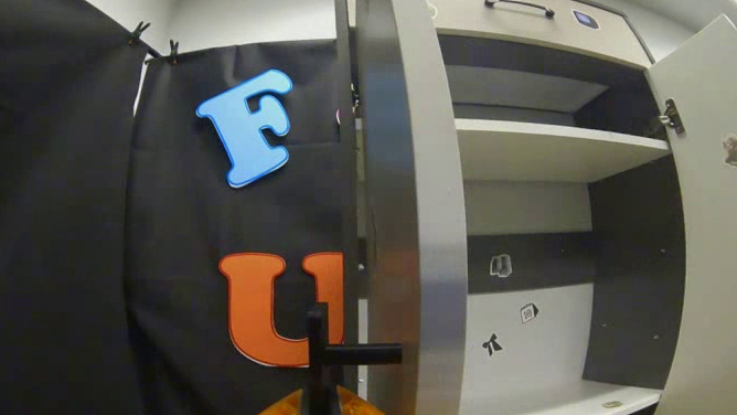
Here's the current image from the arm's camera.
the spot at pixel (537, 28) depth (from camera)	388 millimetres
straight-line distance the spot at pixel (249, 158) to the spot at pixel (103, 272)	459 millimetres
the spot at pixel (103, 272) distance to camera	598 millimetres
the spot at pixel (85, 206) range from camera	563 millimetres
estimated depth of the spot at pixel (249, 158)	803 millimetres
depth offset the spot at pixel (287, 48) relative to the spot at pixel (140, 414)	293 millimetres
the spot at pixel (300, 381) camera distance	731 millimetres
